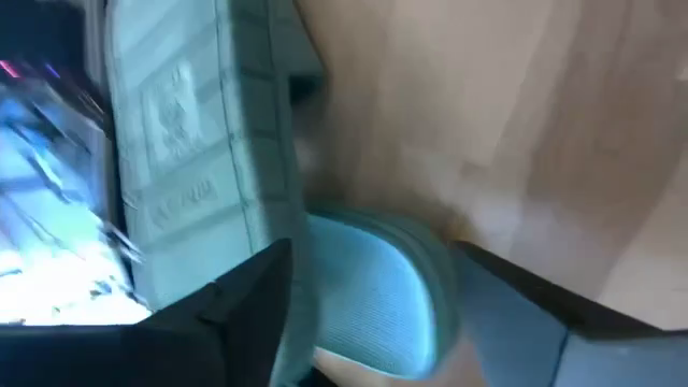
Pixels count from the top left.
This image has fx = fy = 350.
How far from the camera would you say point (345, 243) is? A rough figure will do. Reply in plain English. Measured from the camera, point (345, 243) is 16cm away.
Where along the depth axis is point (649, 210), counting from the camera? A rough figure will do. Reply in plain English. The z-distance from the camera to point (649, 210) is 12cm.
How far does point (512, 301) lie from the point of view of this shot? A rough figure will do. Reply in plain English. Point (512, 301) is at a depth of 7cm.
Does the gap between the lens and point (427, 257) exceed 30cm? No
